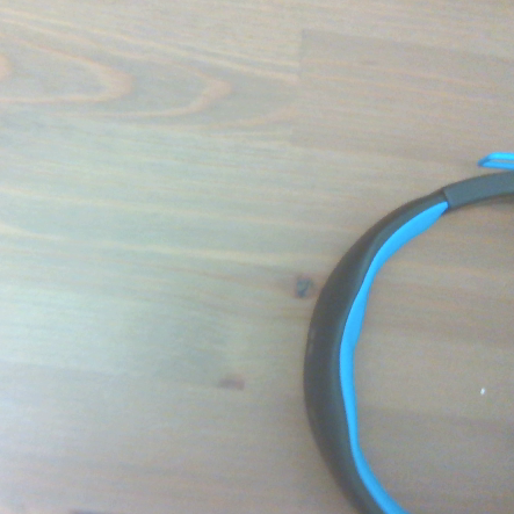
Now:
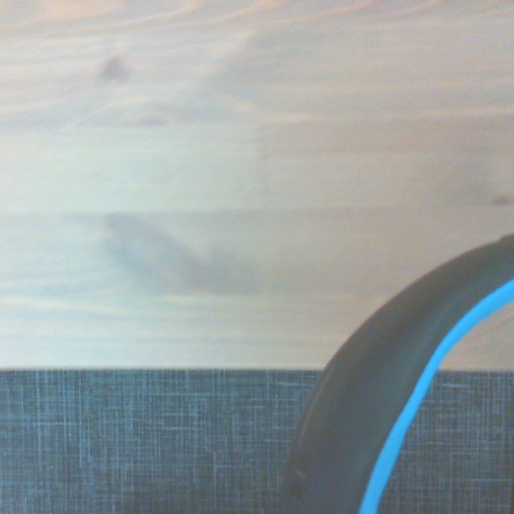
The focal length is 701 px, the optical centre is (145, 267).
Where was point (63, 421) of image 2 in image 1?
out of view
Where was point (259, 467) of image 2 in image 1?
out of view
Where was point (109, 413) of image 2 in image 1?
out of view
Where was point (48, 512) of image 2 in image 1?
out of view
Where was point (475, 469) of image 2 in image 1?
out of view
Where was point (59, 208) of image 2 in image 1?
out of view
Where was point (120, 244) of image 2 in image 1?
out of view
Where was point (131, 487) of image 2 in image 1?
out of view
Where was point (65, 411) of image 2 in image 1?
out of view
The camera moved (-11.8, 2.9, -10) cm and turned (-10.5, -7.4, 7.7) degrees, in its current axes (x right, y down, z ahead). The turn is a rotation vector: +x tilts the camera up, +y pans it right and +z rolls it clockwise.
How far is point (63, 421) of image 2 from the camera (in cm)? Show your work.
In image 1: out of view, so can't triangulate
Depth ≈ 120.4 cm
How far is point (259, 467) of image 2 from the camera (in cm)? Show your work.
In image 1: out of view, so can't triangulate
Depth ≈ 118.8 cm
